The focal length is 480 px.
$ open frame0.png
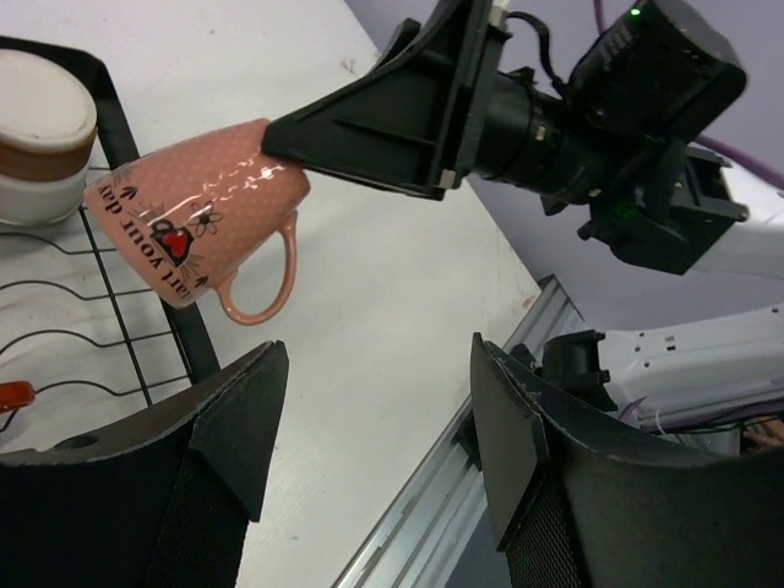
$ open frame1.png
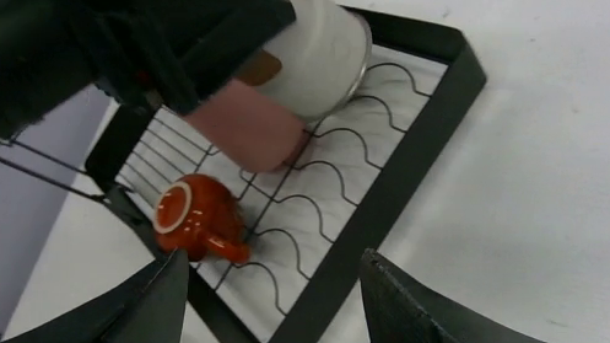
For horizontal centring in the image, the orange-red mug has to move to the right.
